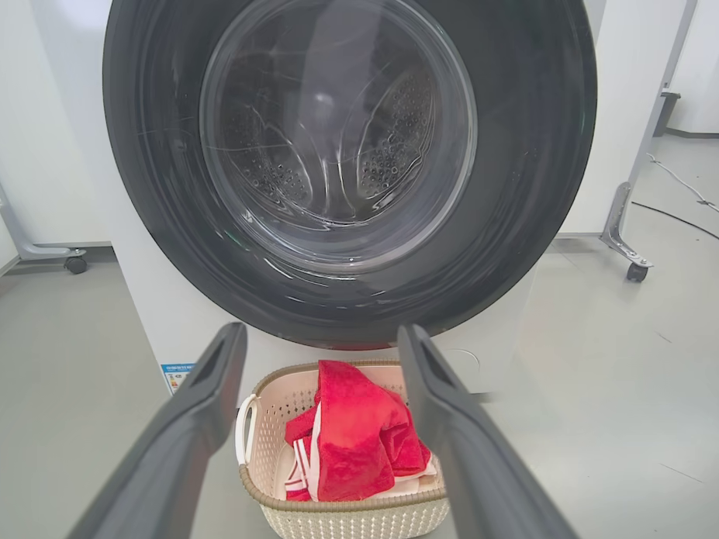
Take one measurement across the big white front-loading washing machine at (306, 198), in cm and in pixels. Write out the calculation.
Real size: about 52.1 cm
Endpoints: (97, 198), (573, 198)
Size in pixels = 573 - 97 = 476 px
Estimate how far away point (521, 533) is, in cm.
5.4
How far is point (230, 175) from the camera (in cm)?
46.6
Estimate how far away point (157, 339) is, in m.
0.568
